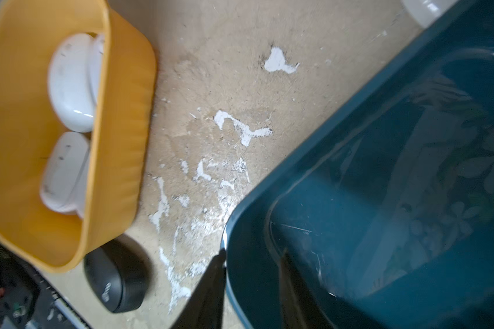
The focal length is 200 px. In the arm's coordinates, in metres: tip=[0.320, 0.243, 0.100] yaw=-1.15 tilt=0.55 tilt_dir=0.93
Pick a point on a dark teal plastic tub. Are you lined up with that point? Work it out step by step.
Dark teal plastic tub: at (393, 206)
Going straight down, the gripper lands at: (277, 216)
Offset right in the picture ≈ 0.091 m
Offset up in the picture ≈ 0.014 m
Picture right, in the arm's axes = (cos(yaw), sin(yaw)) = (cos(-1.15), sin(-1.15)) = (0.408, -0.913)
Picture up, in the arm's axes = (-sin(yaw), cos(yaw)) = (0.913, 0.408)
Move = offset right × picture right + offset up × picture up = 0.091 × (0.408, -0.913) + 0.014 × (0.913, 0.408) = (0.050, -0.077) m
New position = tip + move = (0.320, 0.243) + (0.050, -0.077) = (0.370, 0.166) m
Length of the move = √(0.050² + (-0.077)²) = 0.092 m
Lined up (within 0.02 m)? 0.092 ≥ 0.02, so no
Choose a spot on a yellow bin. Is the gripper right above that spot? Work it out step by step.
Yellow bin: at (46, 11)
Going straight down, the gripper lands at: (277, 216)
Offset right in the picture ≈ -0.242 m
Offset up in the picture ≈ 0.194 m
Picture right, in the arm's axes = (cos(yaw), sin(yaw)) = (cos(-1.15), sin(-1.15)) = (0.408, -0.913)
Picture up, in the arm's axes = (-sin(yaw), cos(yaw)) = (0.913, 0.408)
Move = offset right × picture right + offset up × picture up = -0.242 × (0.408, -0.913) + 0.194 × (0.913, 0.408) = (0.078, 0.300) m
New position = tip + move = (0.320, 0.243) + (0.078, 0.300) = (0.398, 0.543) m
Length of the move = √(0.078² + 0.300²) = 0.310 m
Lined up (within 0.02 m)? 0.310 ≥ 0.02, so no
